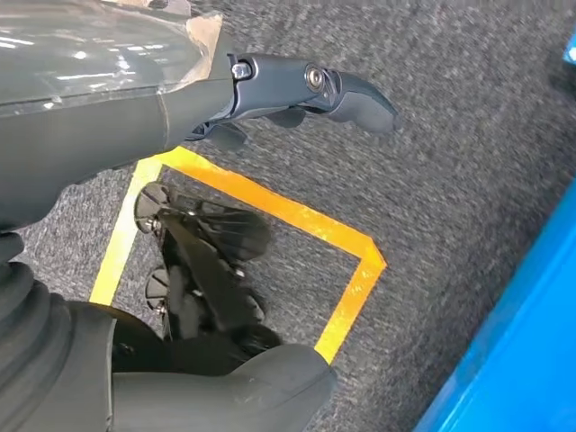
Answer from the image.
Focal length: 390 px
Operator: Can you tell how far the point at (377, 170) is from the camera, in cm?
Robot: 27.9 cm
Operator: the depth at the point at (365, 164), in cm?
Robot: 27.9 cm
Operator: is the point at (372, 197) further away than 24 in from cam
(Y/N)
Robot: N
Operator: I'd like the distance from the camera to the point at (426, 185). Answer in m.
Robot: 0.280 m
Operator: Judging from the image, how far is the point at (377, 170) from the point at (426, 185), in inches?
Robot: 1.5 in
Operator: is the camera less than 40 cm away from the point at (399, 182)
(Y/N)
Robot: Y
